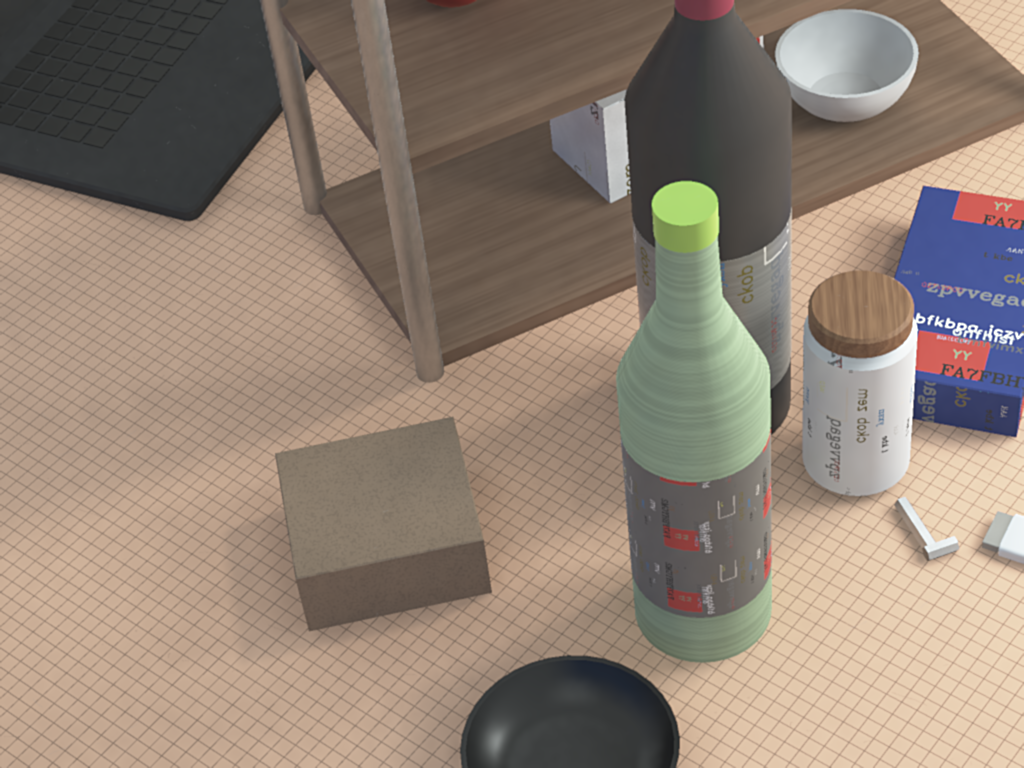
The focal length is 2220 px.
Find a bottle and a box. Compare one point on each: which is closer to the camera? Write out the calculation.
Bottle: pixel (696, 448), depth ~ 107.9 cm
Box: pixel (382, 524), depth ~ 123.0 cm
Depths: 107.9 < 123.0
Closer to the camera: bottle
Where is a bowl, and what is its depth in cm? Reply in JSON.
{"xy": [847, 63], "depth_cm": 151.5}
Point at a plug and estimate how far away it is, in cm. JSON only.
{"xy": [1006, 536], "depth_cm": 123.6}
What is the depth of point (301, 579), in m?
1.211
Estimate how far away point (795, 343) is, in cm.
136.5
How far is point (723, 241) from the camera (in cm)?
118.6
